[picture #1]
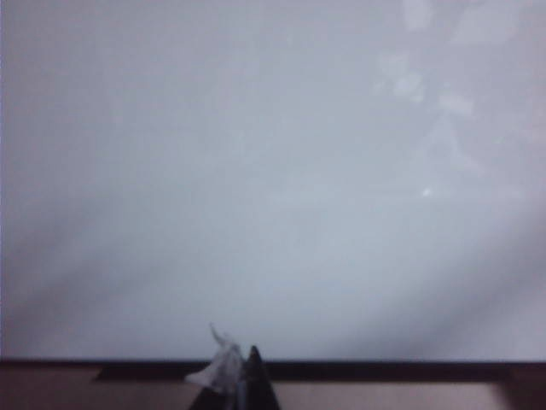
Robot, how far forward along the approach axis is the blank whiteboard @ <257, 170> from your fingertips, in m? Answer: 0.364 metres or so.
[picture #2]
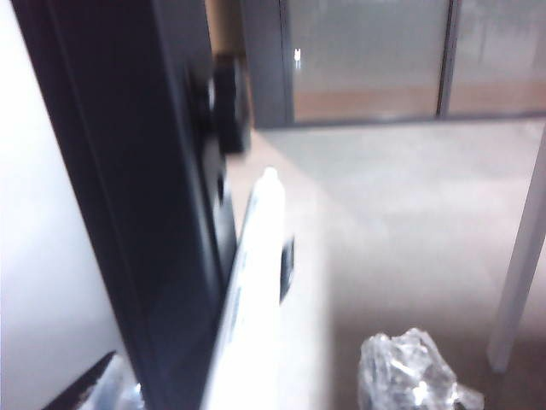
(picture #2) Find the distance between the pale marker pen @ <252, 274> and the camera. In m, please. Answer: 0.110 metres or so.
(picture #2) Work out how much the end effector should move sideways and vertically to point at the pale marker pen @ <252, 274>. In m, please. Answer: 0.001 metres to the right and 0.007 metres up should do it.
